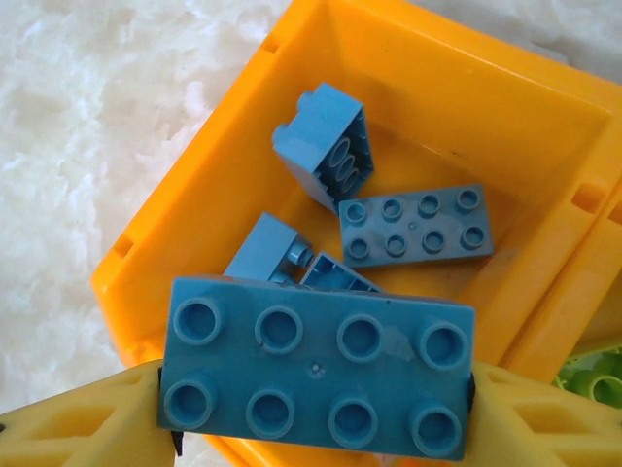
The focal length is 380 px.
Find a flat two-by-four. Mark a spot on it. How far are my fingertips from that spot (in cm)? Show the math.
Where the fingertips would meet: pixel (313, 382), depth ≈ 9.3 cm
Flat two-by-four: pixel (417, 233), depth ≈ 16.5 cm
Forward = object depth - fingertip depth = 16.5 - 9.3 = 7.2 cm
Right of the fingertips ≈ 4.5 cm
Down from the fingertips ≈ -3.7 cm
Straight-line distance = sqrt(forward^2 + right^2 + down^2) = sqrt(7.2^2 + 4.5^2 + (-3.7)^2) = 9.3 cm
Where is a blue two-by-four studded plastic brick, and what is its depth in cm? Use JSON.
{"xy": [316, 375], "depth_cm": 7.5}
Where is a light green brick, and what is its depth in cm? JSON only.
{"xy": [594, 380], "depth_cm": 14.0}
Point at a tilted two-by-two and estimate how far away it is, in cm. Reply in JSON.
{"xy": [326, 146], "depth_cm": 13.7}
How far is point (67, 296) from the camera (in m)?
0.225
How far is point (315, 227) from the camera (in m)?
0.196
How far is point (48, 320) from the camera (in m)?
0.225
